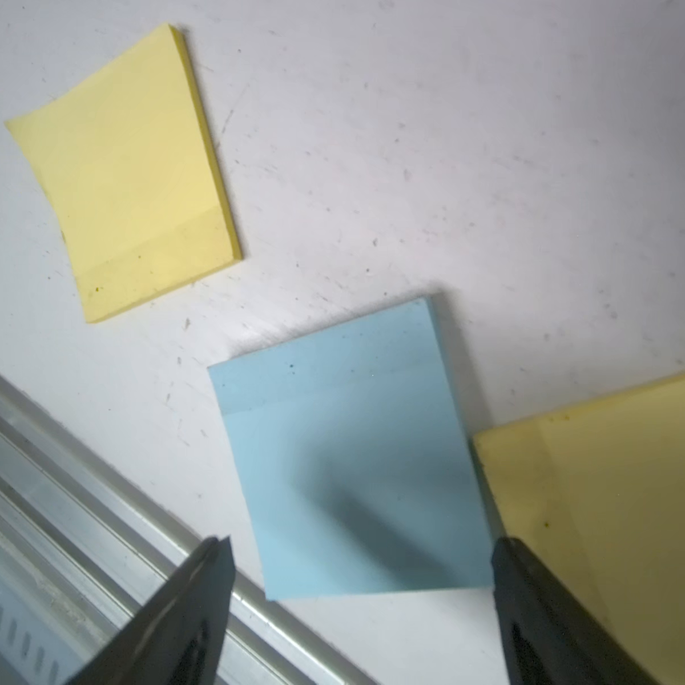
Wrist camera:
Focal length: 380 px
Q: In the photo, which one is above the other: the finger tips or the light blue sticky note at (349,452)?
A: the light blue sticky note at (349,452)
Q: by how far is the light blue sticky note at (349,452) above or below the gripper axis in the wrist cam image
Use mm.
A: 7 mm up
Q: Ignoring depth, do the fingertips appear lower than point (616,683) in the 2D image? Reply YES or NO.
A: NO
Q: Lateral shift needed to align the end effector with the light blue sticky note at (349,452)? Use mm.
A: 2 mm to the left
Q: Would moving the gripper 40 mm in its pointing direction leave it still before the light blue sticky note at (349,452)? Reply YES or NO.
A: NO
